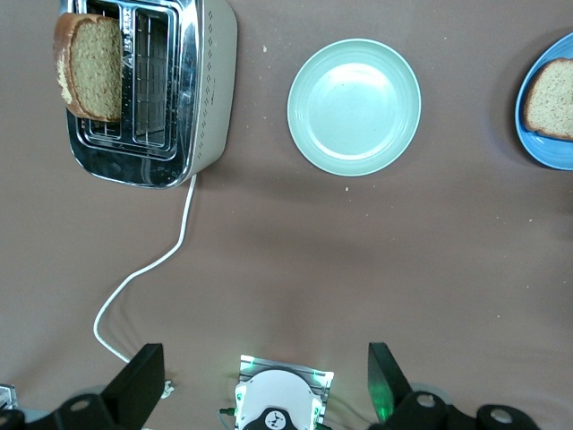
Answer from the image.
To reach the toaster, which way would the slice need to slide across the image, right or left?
Right

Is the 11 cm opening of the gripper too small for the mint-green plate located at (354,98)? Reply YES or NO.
YES

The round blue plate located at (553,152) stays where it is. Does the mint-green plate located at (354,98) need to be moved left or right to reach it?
Right

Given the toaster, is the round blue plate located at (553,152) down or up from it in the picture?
Down

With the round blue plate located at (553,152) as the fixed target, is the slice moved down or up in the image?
Down

